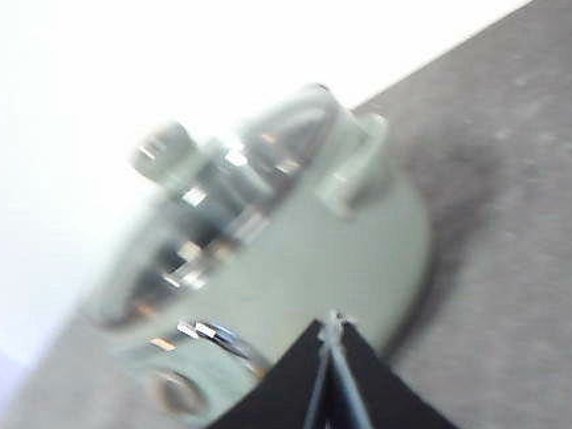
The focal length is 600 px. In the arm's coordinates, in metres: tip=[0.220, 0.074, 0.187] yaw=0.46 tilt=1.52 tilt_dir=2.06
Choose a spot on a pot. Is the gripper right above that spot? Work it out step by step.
Pot: pixel (301, 260)
Where the gripper would land: below the image
Offset right in the image ≈ -0.071 m
Offset up in the image ≈ 0.210 m
Image right, in the arm's axes = (cos(yaw), sin(yaw)) = (cos(0.46), sin(0.46)) = (0.896, 0.444)
Image up, in the arm's axes = (-sin(yaw), cos(yaw)) = (-0.444, 0.896)
Move = offset right * image right + offset up * image up = -0.071 * (0.896, 0.444) + 0.210 * (-0.444, 0.896) = (-0.157, 0.157) m
Goal = tip + move = (0.220, 0.074) + (-0.157, 0.157) = (0.063, 0.231) m
Length of the move = sqrt((-0.157)^2 + 0.157^2) = 0.222 m
Lined up (within 0.02 m)? 0.222 >= 0.02, so no
